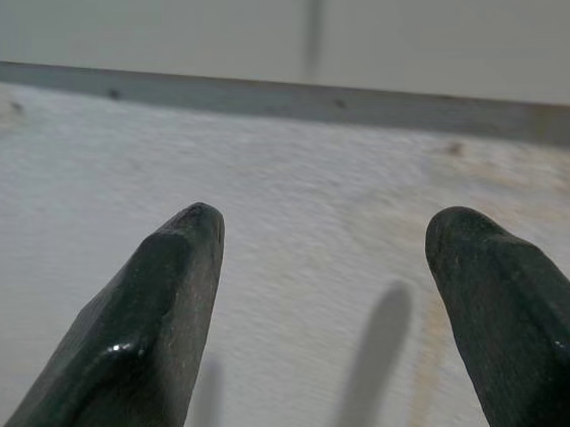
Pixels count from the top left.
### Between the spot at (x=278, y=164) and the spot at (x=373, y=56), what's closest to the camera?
The spot at (x=373, y=56).

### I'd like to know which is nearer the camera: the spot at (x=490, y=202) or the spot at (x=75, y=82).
The spot at (x=490, y=202).

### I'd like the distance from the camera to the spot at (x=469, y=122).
~0.100 metres.

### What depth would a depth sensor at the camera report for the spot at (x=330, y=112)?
~0.112 metres.

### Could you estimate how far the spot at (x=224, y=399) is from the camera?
~0.198 metres.

